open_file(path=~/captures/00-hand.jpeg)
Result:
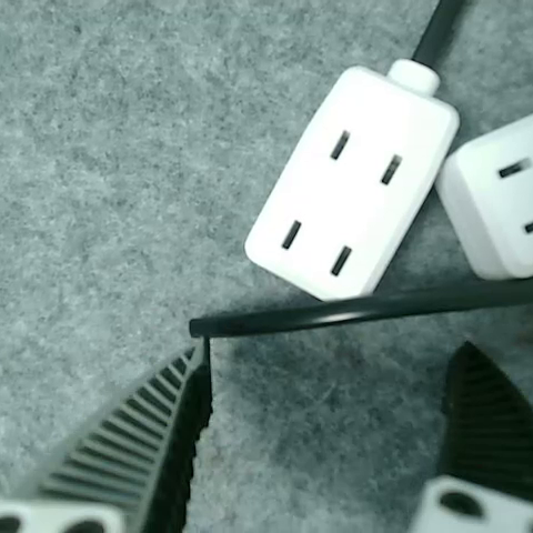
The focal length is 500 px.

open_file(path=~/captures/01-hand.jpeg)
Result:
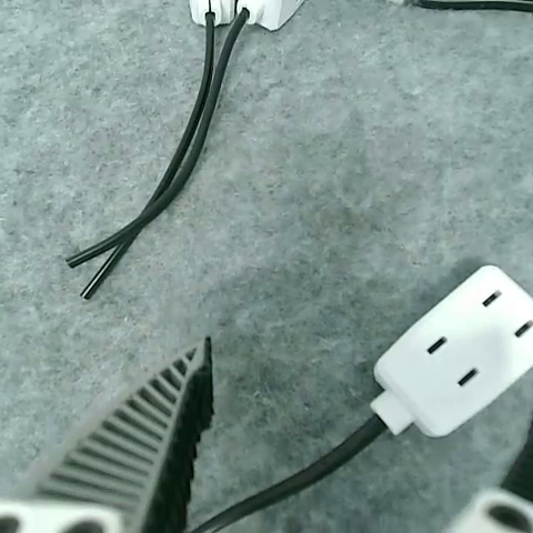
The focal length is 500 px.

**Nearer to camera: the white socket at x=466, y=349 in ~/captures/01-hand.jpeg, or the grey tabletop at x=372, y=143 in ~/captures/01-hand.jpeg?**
The white socket

